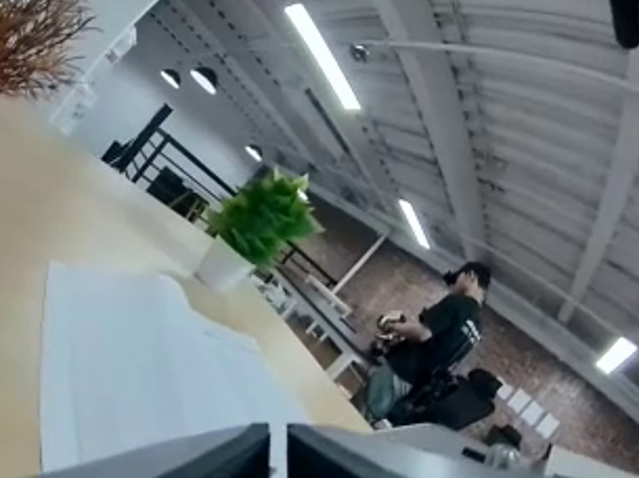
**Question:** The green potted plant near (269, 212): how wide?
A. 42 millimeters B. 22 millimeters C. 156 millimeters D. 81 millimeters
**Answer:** C

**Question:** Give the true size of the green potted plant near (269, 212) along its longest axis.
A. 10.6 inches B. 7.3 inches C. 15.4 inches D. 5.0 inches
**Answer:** A

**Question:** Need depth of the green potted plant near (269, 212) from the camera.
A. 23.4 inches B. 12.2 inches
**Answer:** A

